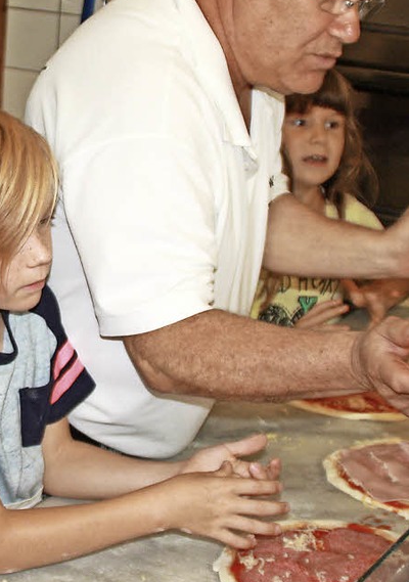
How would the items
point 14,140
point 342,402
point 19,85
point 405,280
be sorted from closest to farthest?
point 14,140, point 342,402, point 405,280, point 19,85

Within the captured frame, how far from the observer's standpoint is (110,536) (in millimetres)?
1281

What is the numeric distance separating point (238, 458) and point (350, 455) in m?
0.20

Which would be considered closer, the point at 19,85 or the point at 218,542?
the point at 218,542

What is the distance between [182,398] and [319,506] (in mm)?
238

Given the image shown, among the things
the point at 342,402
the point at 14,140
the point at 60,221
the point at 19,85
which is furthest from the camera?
the point at 19,85

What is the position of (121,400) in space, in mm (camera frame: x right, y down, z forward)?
(-116, 152, 1575)

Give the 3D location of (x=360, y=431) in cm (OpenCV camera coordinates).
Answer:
(24, 22, 178)

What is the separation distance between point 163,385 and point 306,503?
0.26m

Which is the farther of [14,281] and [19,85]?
[19,85]

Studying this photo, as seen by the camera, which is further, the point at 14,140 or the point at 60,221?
the point at 60,221

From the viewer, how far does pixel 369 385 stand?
1318 mm

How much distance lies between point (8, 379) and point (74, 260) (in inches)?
9.3

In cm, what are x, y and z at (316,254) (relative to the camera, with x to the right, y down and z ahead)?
(19, -6, 192)

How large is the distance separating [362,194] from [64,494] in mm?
1437

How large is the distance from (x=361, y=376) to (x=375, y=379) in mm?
38

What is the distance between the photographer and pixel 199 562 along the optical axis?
4.35ft

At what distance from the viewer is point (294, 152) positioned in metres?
2.46

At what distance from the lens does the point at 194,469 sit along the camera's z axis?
1.41m

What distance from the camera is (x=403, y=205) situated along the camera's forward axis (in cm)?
275

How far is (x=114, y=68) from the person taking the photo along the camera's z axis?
1.45 m

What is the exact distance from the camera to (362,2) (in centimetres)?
156

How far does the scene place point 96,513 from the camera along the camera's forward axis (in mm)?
1275
